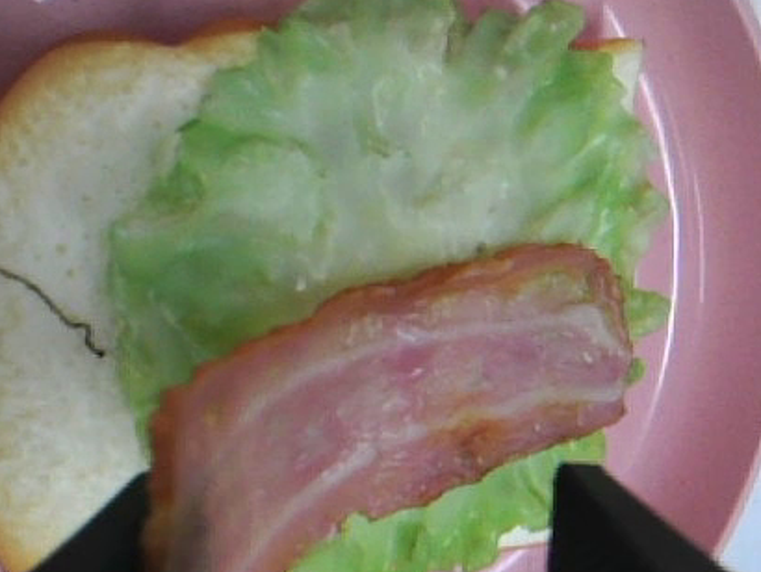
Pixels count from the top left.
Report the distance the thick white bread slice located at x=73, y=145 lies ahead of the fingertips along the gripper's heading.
I'd say 3.8 centimeters.
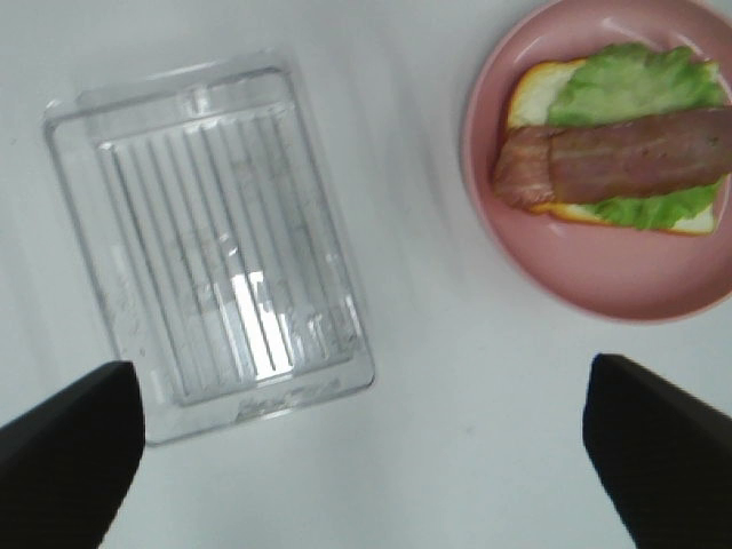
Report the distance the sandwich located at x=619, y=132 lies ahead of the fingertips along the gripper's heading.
I'd say 23.4 centimeters.
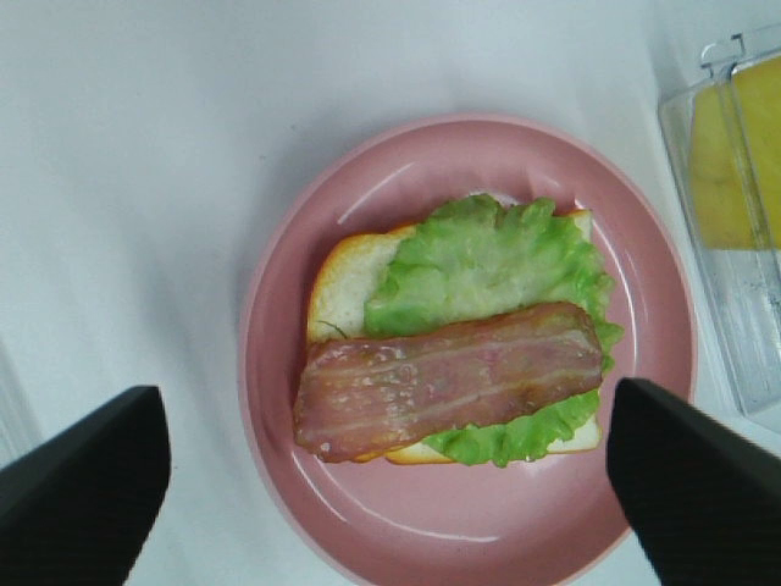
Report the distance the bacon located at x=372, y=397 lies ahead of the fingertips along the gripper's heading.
I'd say 10.7 centimeters.
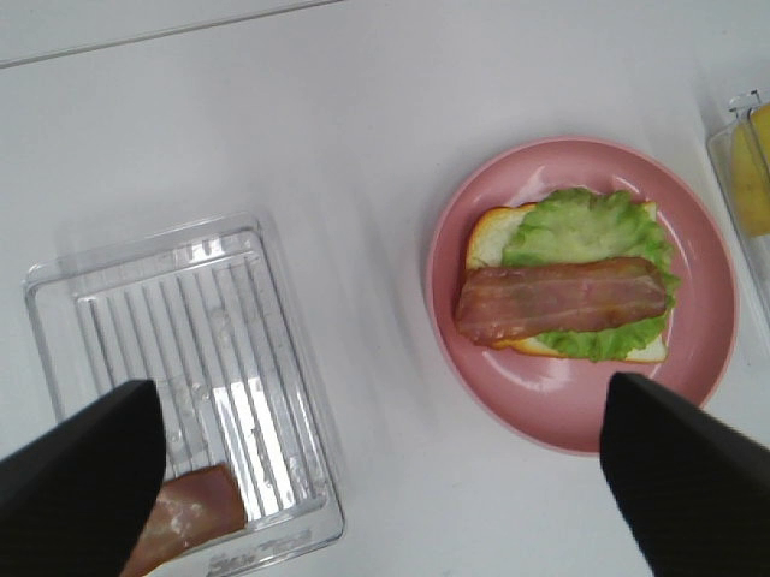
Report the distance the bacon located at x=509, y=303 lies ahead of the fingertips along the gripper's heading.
I'd say 24.0 centimeters.
